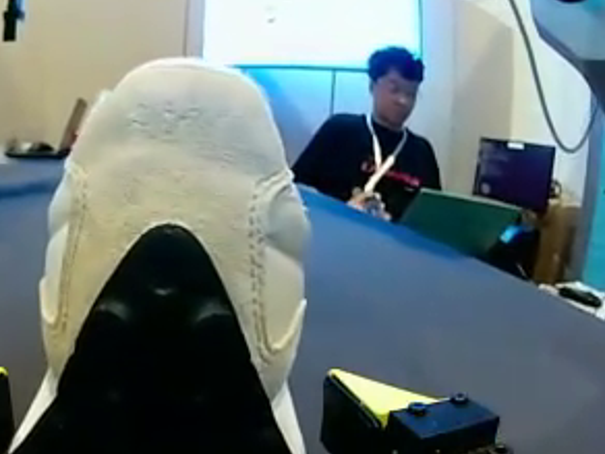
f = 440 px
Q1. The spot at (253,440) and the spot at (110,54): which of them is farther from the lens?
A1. spot at (110,54)

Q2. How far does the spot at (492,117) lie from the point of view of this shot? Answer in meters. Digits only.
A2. 2.75

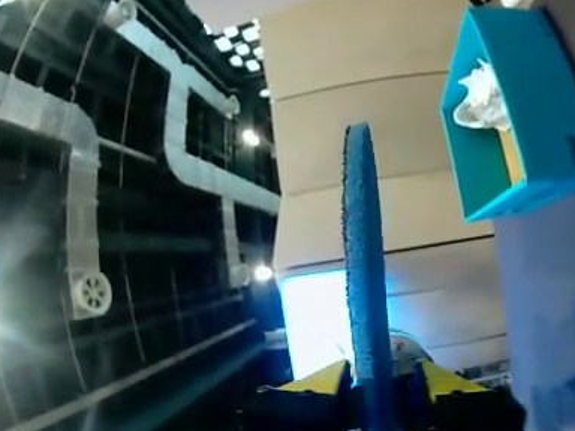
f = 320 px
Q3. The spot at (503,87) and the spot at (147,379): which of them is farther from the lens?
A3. spot at (147,379)

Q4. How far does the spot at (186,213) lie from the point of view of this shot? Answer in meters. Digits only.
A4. 5.18

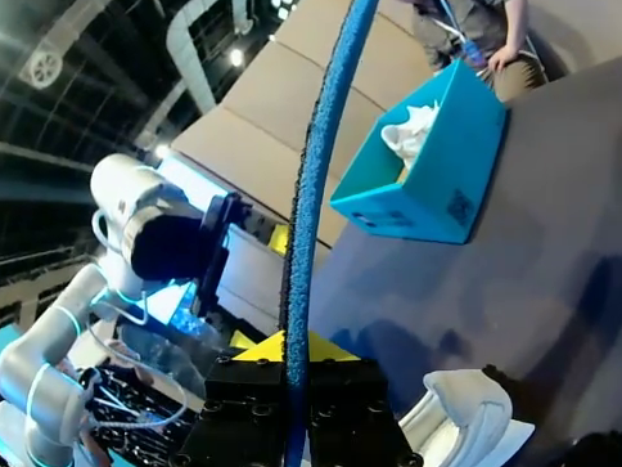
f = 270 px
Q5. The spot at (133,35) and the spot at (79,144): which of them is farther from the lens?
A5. spot at (79,144)

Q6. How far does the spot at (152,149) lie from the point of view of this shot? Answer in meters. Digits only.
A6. 5.00

